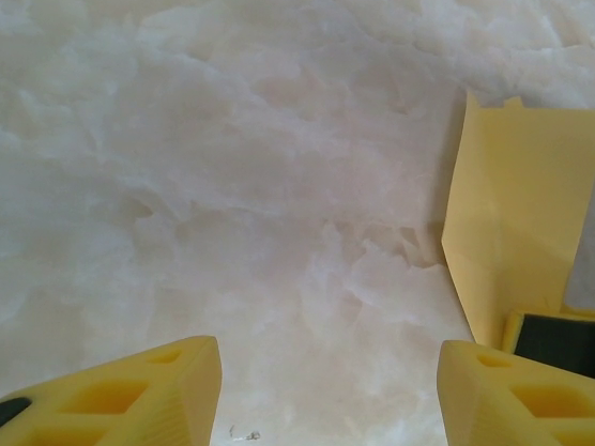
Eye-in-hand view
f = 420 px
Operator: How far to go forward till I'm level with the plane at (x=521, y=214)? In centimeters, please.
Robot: 16 cm
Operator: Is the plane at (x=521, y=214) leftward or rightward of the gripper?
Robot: right
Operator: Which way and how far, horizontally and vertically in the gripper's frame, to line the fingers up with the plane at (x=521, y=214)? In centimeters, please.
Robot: 11 cm right / 4 cm down
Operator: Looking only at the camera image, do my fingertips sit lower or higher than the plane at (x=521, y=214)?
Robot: lower
